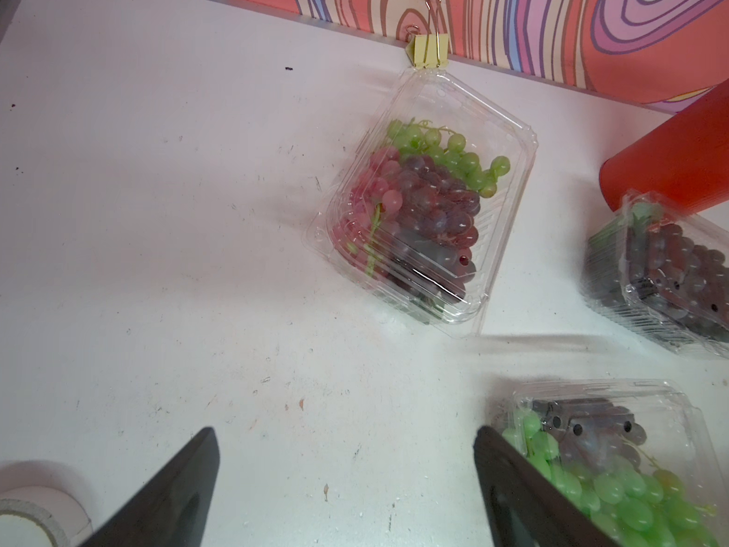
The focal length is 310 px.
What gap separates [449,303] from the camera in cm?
24.6

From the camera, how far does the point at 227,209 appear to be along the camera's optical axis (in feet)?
0.936

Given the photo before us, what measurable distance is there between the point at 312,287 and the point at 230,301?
0.072 m

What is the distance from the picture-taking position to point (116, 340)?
23.2 centimetres

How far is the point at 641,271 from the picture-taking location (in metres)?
0.318

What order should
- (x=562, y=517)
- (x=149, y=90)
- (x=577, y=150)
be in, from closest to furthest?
1. (x=562, y=517)
2. (x=149, y=90)
3. (x=577, y=150)

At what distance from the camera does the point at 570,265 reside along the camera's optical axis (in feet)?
1.240

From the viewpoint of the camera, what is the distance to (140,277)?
249 mm

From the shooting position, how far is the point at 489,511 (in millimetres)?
90

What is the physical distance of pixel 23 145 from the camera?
0.252m

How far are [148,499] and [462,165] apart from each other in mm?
324

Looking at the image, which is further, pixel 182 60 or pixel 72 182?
pixel 182 60

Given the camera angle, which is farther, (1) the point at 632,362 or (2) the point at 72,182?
(1) the point at 632,362

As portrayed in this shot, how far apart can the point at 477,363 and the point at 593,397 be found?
10.4 centimetres

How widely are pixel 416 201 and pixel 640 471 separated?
276mm

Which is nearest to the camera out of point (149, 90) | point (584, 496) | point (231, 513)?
point (231, 513)

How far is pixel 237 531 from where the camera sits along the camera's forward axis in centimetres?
22.0

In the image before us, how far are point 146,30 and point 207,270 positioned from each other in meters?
0.265

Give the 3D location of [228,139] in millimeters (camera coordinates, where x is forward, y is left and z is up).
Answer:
(306, 139, 127)

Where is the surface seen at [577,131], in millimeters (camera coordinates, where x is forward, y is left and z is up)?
(453, -296, 187)

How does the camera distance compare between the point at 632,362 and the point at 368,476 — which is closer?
the point at 368,476

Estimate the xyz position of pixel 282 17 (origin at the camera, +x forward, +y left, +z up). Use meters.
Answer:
(0.389, 0.106, 0.307)

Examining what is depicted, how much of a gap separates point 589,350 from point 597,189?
209 mm
